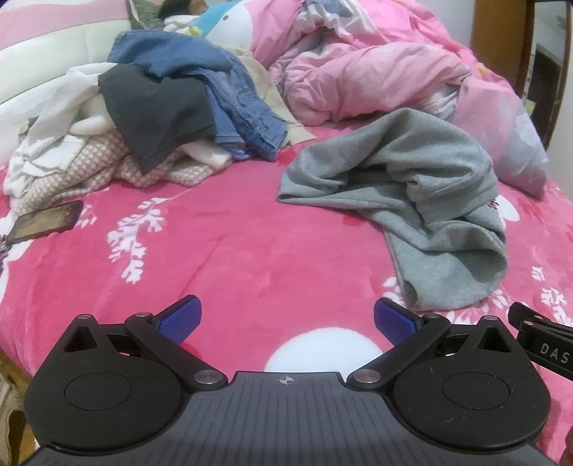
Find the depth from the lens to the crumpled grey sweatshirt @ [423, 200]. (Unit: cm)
31.5 centimetres
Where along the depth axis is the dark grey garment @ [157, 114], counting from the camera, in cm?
33.8 centimetres
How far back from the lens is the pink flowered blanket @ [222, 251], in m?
0.292 metres
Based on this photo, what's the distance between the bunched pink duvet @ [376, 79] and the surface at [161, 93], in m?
0.476 metres
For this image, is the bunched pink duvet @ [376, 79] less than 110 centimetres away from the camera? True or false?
true
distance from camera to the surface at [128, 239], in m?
0.292 metres
